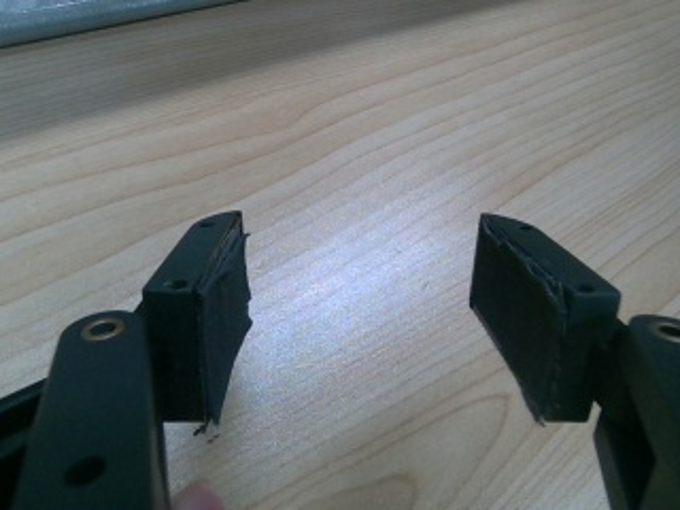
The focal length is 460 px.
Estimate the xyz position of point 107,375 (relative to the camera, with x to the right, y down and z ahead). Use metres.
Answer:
(-0.032, 0.017, 0.063)

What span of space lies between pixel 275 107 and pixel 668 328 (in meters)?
0.152

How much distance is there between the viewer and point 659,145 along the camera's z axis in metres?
0.227

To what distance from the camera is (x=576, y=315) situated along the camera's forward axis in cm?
7.5

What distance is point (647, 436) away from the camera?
66mm

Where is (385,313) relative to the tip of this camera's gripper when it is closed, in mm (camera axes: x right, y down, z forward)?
(7, 17, 36)

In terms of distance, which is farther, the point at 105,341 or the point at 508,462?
the point at 508,462

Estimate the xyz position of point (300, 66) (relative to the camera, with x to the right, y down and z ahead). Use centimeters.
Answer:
(-1.7, -8.1, 19.8)

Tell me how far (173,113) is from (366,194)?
0.078 metres

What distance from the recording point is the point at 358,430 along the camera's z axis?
5.01 inches

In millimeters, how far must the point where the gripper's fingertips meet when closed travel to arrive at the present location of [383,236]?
52

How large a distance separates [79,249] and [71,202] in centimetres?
1.8

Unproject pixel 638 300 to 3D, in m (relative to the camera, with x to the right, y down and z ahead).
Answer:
(0.111, 0.017, 0.173)

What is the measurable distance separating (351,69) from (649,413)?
0.594 feet

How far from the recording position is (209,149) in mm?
165

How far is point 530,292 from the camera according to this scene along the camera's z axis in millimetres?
86

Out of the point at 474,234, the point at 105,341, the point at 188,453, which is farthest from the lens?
the point at 474,234

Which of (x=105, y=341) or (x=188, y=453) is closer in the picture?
(x=105, y=341)

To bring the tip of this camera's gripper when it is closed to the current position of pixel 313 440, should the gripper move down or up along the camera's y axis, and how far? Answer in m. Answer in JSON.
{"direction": "down", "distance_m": 0.048}

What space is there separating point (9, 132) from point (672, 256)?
25.2cm

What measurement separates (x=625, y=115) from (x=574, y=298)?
20.8 cm

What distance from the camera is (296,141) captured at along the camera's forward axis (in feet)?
0.578

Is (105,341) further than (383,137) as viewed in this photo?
No

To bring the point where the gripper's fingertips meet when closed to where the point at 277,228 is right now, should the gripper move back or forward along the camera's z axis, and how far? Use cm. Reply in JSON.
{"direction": "forward", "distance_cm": 4.3}

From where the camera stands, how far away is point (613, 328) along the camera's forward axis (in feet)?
0.251

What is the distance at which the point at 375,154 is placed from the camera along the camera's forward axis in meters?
0.182

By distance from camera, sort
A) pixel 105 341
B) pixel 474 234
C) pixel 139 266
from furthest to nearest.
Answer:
pixel 474 234 > pixel 139 266 > pixel 105 341
